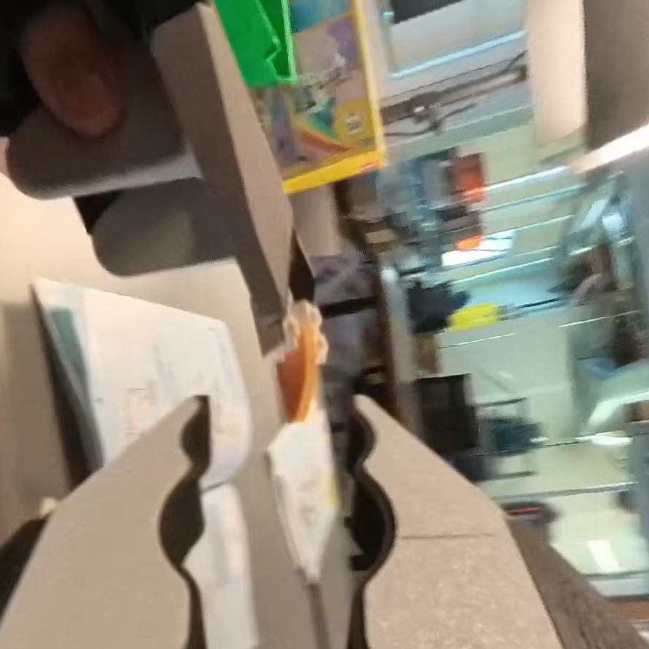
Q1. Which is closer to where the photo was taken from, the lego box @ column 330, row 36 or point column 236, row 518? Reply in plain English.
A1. The lego box @ column 330, row 36 and point column 236, row 518 differ in depth, and the closer of them is point column 236, row 518.

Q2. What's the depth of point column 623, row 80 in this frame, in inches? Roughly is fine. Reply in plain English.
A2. Seen from the camera, point column 623, row 80 lies at a depth of 24 inches.

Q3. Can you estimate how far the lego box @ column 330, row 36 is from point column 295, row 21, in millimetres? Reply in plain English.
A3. From point column 295, row 21 to the lego box @ column 330, row 36 it is 33 millimetres.

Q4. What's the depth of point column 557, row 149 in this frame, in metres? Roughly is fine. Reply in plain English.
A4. Relative to the camera, point column 557, row 149 sits at a depth of 0.85 metres.

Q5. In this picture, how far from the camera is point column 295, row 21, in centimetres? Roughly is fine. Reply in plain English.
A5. Point column 295, row 21 appears at a camera distance of 55 centimetres.

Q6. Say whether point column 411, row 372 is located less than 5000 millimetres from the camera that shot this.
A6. yes

